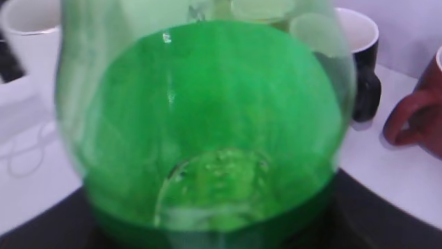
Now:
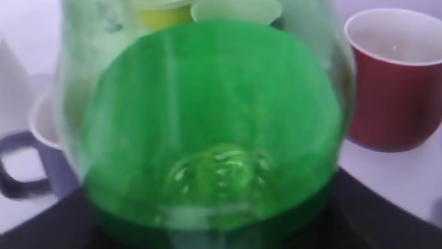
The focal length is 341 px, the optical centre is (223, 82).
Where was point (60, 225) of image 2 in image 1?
on the gripper
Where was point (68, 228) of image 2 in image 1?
on the gripper
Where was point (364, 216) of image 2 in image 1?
on the gripper
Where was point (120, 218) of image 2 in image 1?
on the gripper
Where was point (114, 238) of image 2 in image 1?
on the gripper
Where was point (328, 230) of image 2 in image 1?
on the gripper
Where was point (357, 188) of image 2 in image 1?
on the gripper
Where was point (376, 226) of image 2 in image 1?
on the gripper
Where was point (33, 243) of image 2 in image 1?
on the gripper
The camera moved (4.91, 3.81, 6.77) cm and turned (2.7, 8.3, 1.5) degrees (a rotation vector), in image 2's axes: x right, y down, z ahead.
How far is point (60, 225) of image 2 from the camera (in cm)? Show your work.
In image 1: it moves with the camera, so can't triangulate
Depth ≈ 6.6 cm
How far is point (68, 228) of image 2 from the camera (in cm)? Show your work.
In image 1: it moves with the camera, so can't triangulate
Depth ≈ 6.5 cm
